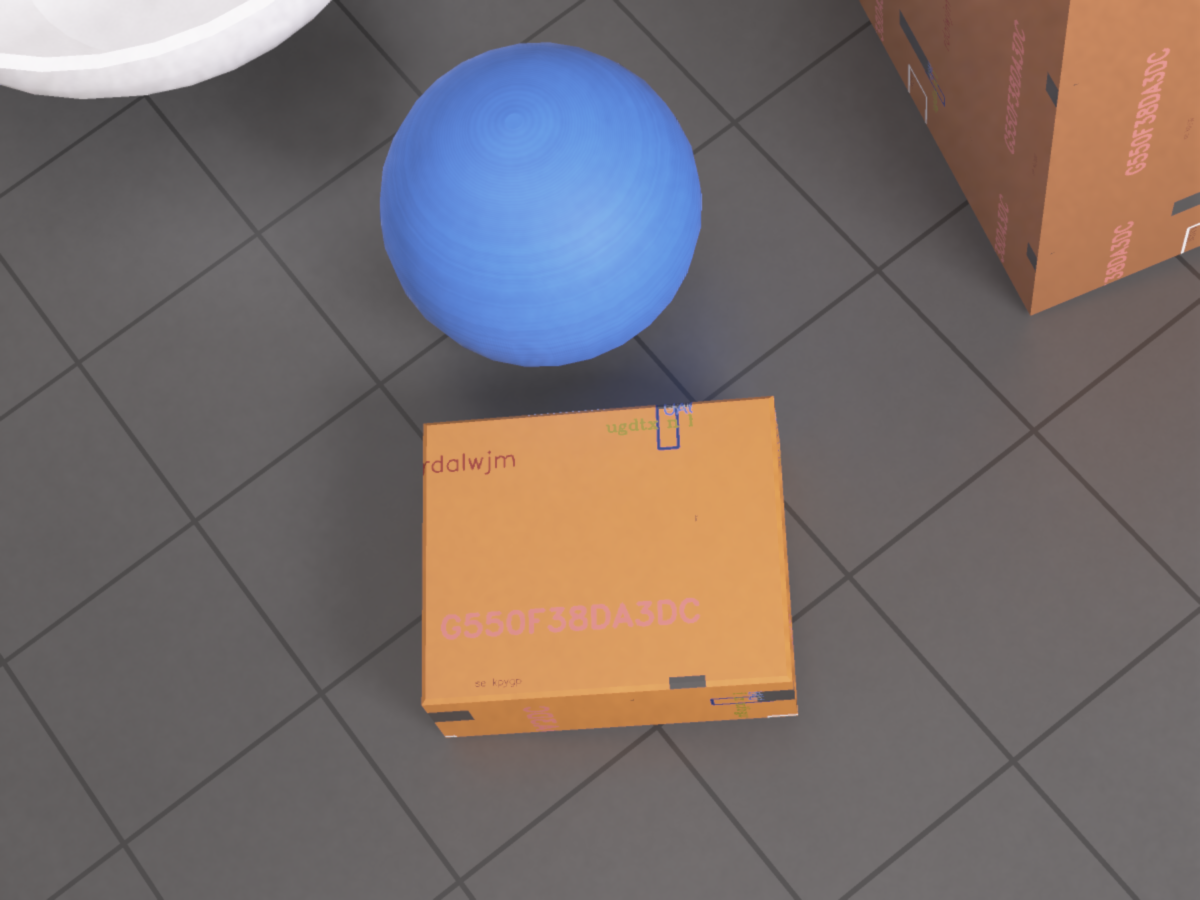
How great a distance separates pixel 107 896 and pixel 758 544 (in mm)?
128

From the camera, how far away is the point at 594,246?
347 millimetres

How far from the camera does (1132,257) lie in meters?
0.375

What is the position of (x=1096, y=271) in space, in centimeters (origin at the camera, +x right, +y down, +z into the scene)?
(8.9, -3.2, 37.5)

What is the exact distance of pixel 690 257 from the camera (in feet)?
1.202

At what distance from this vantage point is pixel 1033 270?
0.367 m

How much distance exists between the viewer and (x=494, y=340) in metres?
0.359

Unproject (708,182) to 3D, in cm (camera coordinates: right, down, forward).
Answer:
(2.1, -5.1, 40.2)

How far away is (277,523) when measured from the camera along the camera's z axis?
1.266 ft

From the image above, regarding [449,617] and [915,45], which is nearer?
[449,617]

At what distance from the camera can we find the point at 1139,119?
0.330 metres

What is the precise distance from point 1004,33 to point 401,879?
0.561 feet

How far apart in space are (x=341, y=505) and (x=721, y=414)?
7.5 centimetres

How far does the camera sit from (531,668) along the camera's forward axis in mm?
345

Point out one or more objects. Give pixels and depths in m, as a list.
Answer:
- ball [540,204]: 0.343 m

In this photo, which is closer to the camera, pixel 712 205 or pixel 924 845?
pixel 924 845

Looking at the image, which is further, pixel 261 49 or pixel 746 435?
pixel 261 49

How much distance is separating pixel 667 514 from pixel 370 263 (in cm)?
8.9
